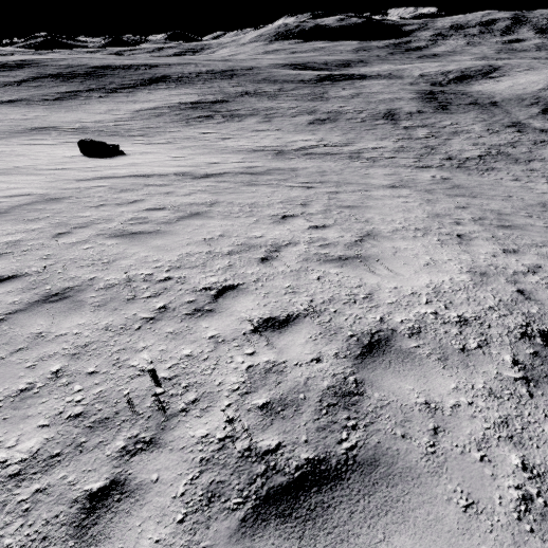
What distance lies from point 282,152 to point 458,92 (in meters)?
41.1

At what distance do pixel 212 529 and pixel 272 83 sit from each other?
62599 mm

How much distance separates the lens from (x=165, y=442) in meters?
2.68

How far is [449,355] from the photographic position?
11.9ft

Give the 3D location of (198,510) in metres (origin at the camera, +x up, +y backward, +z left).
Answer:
(-1.55, -2.25, 0.49)

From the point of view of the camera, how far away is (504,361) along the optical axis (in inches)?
140

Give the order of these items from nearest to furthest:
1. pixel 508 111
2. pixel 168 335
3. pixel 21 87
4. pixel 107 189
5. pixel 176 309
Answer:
1. pixel 168 335
2. pixel 176 309
3. pixel 107 189
4. pixel 508 111
5. pixel 21 87

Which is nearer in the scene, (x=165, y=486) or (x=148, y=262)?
(x=165, y=486)

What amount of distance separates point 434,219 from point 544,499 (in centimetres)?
763

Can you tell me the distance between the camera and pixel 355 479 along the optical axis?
2439 millimetres

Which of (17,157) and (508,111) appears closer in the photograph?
(17,157)

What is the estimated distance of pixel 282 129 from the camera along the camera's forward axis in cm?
2951

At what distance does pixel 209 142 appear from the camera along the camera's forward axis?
23851 millimetres

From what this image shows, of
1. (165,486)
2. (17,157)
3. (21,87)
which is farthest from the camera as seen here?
(21,87)

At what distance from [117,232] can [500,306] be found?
6846 millimetres

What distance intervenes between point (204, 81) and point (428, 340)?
2482 inches

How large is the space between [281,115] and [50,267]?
34.7 meters

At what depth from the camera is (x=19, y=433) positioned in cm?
275

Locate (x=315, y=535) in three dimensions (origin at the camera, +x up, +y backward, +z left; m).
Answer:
(-1.64, -2.13, -0.26)

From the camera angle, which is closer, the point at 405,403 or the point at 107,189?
the point at 405,403

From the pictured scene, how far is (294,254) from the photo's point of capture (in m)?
6.18

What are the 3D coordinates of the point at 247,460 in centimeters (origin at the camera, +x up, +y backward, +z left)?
(-140, -256, 20)

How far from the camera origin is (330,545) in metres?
2.08
